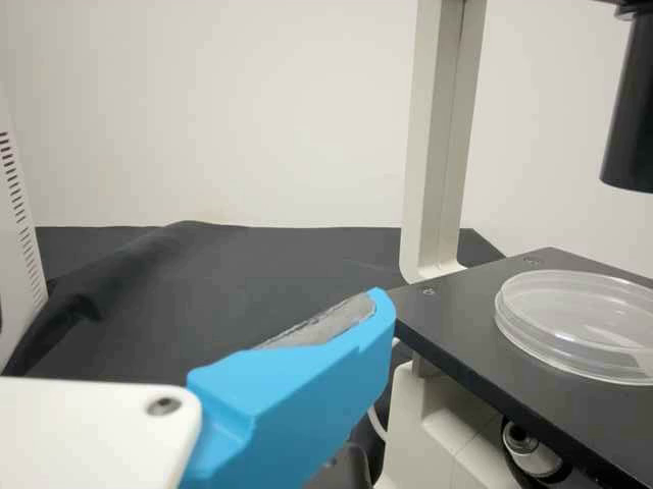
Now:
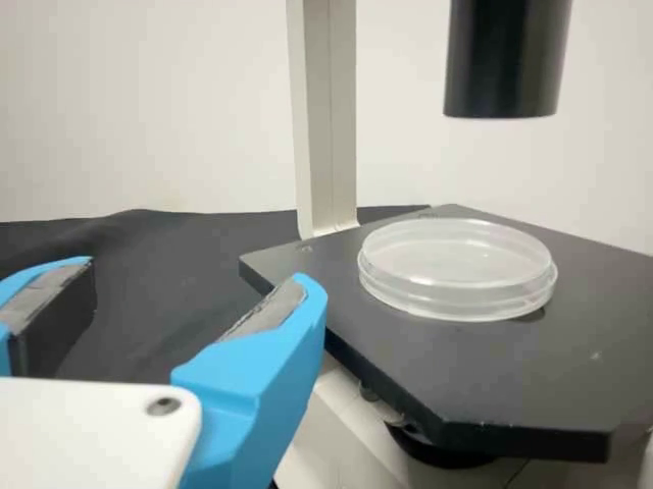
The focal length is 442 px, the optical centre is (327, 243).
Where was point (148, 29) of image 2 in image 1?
[212, 49]
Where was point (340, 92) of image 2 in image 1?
[455, 140]
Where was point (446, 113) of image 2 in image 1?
[602, 179]
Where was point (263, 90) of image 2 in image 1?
[319, 111]
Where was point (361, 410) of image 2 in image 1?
[480, 453]
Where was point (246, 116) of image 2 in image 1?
[300, 136]
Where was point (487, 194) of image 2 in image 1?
[537, 221]
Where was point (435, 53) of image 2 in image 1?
[492, 81]
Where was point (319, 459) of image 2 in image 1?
out of view
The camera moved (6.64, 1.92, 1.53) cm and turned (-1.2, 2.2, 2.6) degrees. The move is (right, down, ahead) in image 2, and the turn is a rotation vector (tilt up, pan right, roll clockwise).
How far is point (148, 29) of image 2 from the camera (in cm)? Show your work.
Match in image 1: (212, 49)
Lens distortion: small
With the camera's turn undone = (212, 49) rotated by (1.2, -2.2, -2.6) degrees = (183, 42)
Shift in x = 183 - 148 = 35 px
Pixels from centre = 183 - 327 = -144 px
Depth = (focal length * move right - pixels from centre * move ahead) / shift = (442 * 6.64 - (-144) * 1.53) / 35 = (2934.88 - (-220.32)) / 35 = 3155.2 / 35 = 90.1 cm
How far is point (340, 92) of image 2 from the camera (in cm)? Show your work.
Match in image 1: (455, 140)
Lens distortion: small
With the camera's turn undone = (455, 140) rotated by (1.2, -2.2, -2.6) degrees = (432, 126)
Shift in x = 432 - 340 = 92 px
Pixels from centre = 432 - 327 = 105 px
Depth = (focal length * move right - pixels from centre * move ahead) / shift = (442 * 6.64 - 105 * 1.53) / 92 = (2934.88 - 160.65) / 92 = 2774.23 / 92 = 30.2 cm
